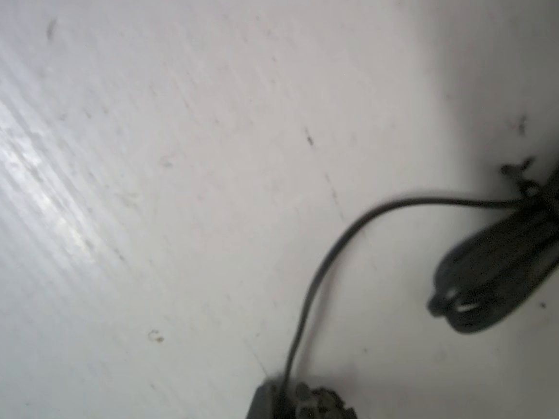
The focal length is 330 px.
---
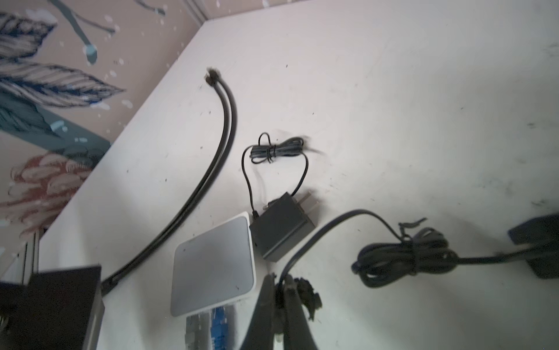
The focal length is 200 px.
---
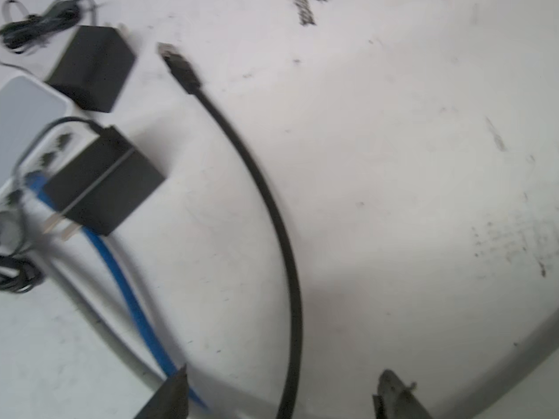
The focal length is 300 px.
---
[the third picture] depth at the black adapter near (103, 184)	156 millimetres.
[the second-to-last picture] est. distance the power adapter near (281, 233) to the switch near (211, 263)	80 millimetres.
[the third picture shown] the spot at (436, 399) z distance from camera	127 millimetres.
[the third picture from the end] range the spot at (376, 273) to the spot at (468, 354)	40 millimetres.
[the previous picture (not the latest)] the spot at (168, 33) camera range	593 millimetres.
